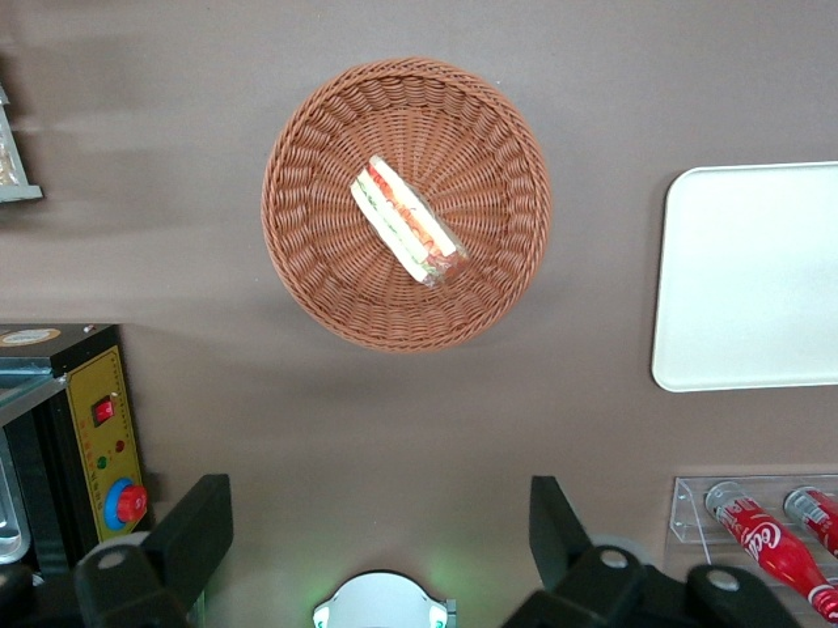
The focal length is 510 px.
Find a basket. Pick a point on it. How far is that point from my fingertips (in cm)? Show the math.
Where the fingertips would meet: at (384, 483), depth ≈ 16.3 cm
Basket: at (440, 124), depth ≈ 53.0 cm
Forward = object depth − fingertip depth = 53.0 − 16.3 = 36.7 cm
Right of the fingertips ≈ 3.1 cm
Down from the fingertips ≈ -25.7 cm
Distance = √(forward² + right² + down²) = √(36.7² + 3.1² + (-25.7)²) = 44.9 cm
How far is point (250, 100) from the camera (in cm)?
53.4
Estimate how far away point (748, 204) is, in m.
0.566
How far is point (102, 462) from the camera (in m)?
0.557
